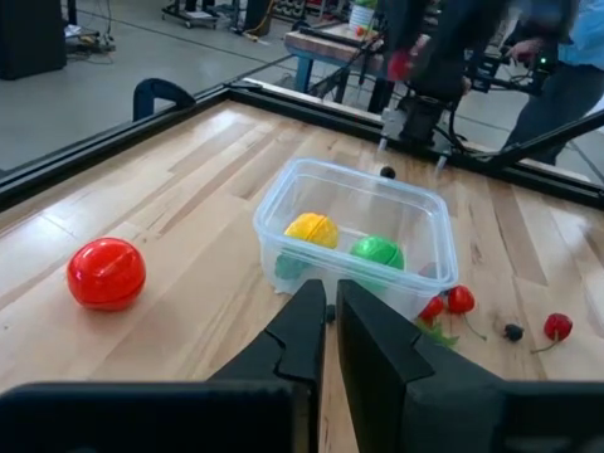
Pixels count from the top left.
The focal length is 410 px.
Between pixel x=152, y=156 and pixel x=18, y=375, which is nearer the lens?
Pixel x=18, y=375
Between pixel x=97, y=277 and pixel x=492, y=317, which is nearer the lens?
Pixel x=97, y=277
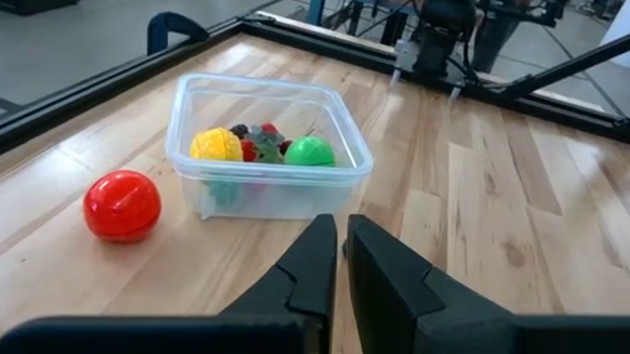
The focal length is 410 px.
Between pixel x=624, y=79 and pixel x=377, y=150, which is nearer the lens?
Pixel x=377, y=150
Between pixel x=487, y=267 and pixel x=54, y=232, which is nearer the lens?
Pixel x=54, y=232
